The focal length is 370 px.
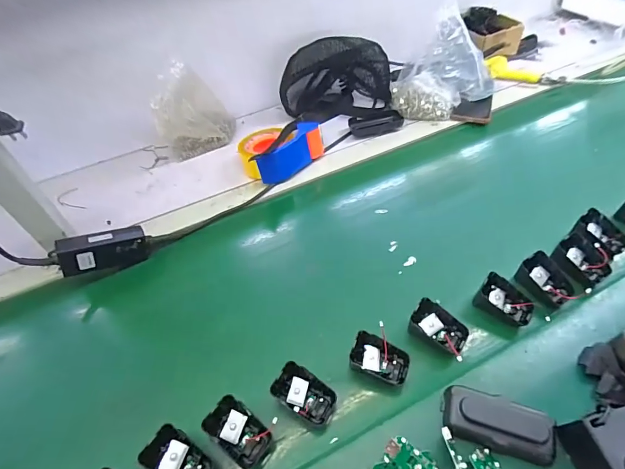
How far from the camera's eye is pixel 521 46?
922mm

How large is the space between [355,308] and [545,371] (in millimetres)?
412

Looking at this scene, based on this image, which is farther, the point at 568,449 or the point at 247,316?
the point at 247,316

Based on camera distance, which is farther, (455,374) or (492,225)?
(492,225)

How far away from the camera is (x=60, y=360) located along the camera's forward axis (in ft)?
2.134

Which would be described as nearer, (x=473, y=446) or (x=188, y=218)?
(x=473, y=446)

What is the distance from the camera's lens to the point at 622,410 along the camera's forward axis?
0.345 meters

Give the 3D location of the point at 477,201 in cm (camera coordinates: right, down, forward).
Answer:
(30.6, -6.1, 67.8)

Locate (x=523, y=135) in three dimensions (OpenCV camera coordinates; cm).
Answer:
(40.3, -18.9, 69.9)

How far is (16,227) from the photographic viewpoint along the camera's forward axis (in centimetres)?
48.4

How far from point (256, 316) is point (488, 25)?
904mm

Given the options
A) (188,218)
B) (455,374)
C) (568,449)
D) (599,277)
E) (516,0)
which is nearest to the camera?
(568,449)

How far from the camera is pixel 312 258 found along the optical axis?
803 mm

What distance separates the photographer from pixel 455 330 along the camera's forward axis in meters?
0.447

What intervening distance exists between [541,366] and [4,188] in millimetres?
692

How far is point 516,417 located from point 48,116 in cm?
70.4

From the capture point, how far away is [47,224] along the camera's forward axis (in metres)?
0.516

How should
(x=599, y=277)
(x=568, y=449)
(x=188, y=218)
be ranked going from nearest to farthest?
1. (x=568, y=449)
2. (x=599, y=277)
3. (x=188, y=218)

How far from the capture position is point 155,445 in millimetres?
375

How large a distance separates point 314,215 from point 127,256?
366mm

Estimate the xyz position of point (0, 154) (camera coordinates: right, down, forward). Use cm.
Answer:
(-38.2, -9.7, 44.7)

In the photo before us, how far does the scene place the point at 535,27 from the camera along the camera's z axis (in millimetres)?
1080

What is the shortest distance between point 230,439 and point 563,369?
38.8 centimetres
